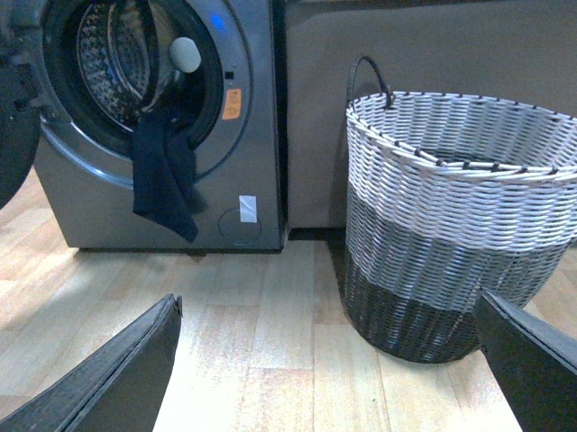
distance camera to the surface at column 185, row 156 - 82.9 cm
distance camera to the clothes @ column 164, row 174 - 78.9 cm
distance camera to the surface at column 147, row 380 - 8.3 cm
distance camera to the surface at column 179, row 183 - 85.1 cm
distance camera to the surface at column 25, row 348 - 76.6 cm
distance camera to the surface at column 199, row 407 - 63.9 cm
